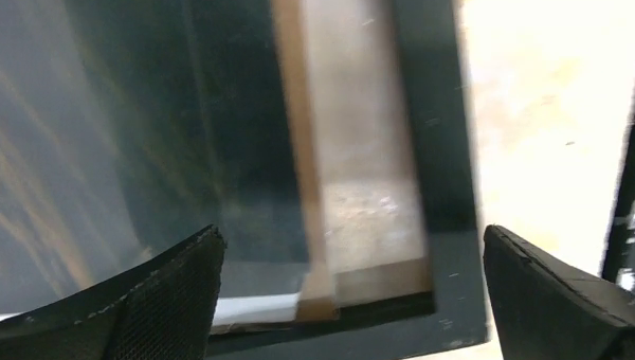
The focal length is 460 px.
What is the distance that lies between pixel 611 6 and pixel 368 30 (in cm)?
8.2

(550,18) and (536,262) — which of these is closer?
(536,262)

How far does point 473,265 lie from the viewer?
17.3cm

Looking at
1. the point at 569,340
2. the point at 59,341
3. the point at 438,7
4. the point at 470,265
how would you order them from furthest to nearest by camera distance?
1. the point at 470,265
2. the point at 438,7
3. the point at 569,340
4. the point at 59,341

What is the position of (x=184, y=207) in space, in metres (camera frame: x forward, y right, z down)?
(0.177, -0.050, 0.010)

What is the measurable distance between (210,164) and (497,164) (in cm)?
10.7

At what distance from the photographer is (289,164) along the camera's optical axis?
0.170m

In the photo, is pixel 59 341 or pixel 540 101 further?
pixel 540 101

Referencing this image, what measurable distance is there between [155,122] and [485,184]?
12.3 centimetres

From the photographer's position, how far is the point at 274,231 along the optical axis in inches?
7.14

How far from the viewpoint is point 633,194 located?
0.170 metres

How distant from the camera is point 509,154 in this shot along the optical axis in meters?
0.167

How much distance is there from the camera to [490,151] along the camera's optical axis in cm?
16.7

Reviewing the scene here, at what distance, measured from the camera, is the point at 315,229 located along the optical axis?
18.2 cm

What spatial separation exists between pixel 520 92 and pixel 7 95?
178 mm

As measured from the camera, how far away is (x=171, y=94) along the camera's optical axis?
161mm

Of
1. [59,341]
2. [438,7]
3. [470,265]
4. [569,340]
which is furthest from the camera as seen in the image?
[470,265]

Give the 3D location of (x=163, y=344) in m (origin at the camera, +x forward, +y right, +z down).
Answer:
(0.105, -0.034, 0.037)

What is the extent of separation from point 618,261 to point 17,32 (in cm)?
24.0

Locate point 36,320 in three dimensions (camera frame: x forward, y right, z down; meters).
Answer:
(0.079, -0.046, 0.023)

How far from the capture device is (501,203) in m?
0.175

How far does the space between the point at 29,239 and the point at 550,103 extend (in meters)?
0.203

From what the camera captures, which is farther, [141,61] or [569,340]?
[141,61]
